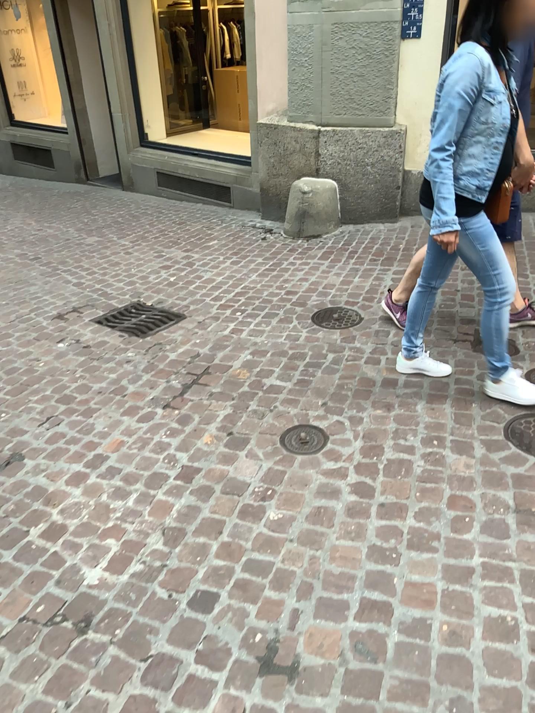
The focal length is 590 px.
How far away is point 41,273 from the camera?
4.59 metres

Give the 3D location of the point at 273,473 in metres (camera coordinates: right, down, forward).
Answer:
(0.03, 0.48, 2.29)

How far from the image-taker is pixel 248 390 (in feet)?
9.34

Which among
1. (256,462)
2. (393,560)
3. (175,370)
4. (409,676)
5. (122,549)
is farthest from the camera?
(175,370)

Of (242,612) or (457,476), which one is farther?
(457,476)

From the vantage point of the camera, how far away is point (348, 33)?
13.9 feet

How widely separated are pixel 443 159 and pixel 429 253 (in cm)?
45

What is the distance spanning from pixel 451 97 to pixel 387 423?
1.27 m

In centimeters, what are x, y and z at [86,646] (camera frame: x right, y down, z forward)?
(-51, 84, 167)

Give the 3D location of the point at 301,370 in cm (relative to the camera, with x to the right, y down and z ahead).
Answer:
(17, 11, 295)

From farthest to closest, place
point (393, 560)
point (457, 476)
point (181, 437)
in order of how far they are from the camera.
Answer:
point (181, 437) → point (457, 476) → point (393, 560)

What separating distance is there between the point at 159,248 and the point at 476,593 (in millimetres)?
3851

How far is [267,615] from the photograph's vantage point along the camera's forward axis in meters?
1.72

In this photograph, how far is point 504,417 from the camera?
2.46m

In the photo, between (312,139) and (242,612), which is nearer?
(242,612)

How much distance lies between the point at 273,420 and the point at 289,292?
141 centimetres

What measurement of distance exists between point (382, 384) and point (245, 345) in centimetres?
83

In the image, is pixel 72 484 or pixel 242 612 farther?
pixel 72 484

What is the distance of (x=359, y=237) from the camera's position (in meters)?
4.61

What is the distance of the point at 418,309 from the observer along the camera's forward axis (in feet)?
9.00

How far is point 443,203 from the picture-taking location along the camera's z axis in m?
2.17

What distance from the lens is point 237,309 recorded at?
145 inches

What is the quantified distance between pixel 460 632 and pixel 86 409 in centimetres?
188
